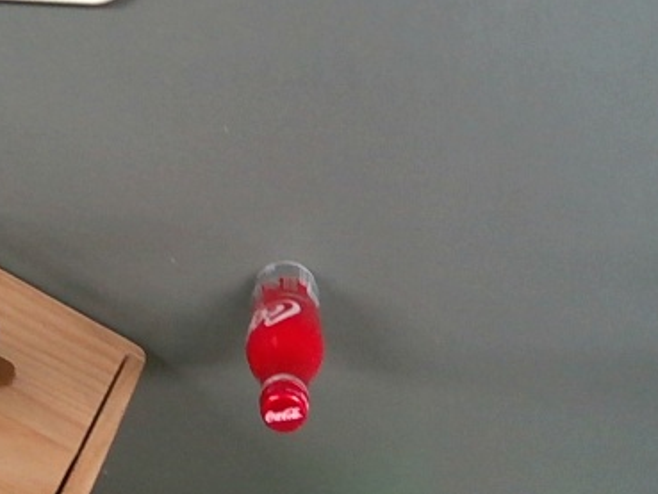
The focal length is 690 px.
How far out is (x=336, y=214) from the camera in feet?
1.773

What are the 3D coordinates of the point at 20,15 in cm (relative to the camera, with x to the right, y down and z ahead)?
(-21.8, -16.5, 47.2)

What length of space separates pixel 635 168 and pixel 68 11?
0.434 meters

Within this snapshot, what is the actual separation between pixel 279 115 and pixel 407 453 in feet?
1.054

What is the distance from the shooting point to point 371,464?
62.0cm

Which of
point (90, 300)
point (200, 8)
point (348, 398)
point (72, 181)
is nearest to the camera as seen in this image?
point (200, 8)

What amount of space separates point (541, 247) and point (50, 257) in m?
0.391

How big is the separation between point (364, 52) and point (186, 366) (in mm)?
290

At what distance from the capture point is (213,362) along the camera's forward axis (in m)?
0.574

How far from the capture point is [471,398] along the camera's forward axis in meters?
0.604

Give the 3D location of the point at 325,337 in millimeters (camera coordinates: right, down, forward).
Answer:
(-4, 76, 575)

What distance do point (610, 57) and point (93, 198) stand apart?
395 millimetres

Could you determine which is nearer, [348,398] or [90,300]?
[90,300]

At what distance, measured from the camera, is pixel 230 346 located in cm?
57.0

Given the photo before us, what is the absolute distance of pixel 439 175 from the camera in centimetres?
53.7

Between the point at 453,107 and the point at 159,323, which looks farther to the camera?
the point at 159,323

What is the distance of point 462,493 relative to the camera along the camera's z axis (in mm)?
638

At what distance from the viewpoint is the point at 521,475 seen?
0.635 meters

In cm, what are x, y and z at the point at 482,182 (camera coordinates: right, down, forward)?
(11.5, -4.8, 54.1)

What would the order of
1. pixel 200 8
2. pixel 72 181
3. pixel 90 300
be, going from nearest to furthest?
pixel 200 8
pixel 72 181
pixel 90 300

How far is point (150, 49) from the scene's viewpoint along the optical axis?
488mm

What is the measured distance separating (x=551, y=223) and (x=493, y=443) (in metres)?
0.205

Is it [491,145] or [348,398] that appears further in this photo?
[348,398]
